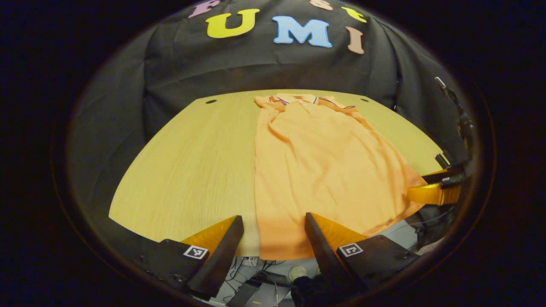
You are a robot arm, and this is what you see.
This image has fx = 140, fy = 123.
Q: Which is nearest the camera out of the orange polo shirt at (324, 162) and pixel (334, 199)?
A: pixel (334, 199)
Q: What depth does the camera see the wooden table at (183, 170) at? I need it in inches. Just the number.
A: 9.0
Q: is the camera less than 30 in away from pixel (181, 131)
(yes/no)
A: yes
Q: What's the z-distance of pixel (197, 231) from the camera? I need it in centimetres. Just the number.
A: 13.9
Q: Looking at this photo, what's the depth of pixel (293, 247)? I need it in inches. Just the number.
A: 4.9
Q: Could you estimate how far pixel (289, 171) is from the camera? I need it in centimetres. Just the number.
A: 22.2
